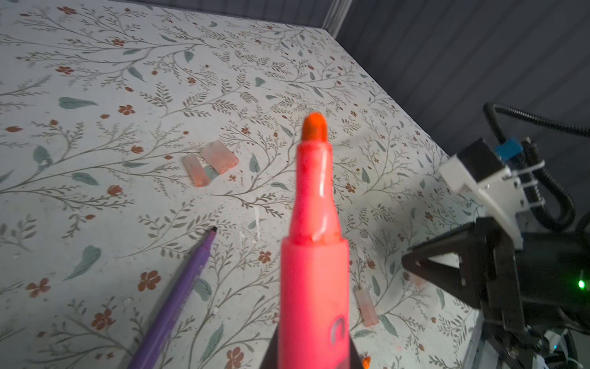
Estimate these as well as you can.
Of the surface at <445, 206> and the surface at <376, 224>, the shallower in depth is the surface at <376, 224>.
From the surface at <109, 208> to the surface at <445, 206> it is 517 mm.
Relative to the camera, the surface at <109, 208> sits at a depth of 230 mm.
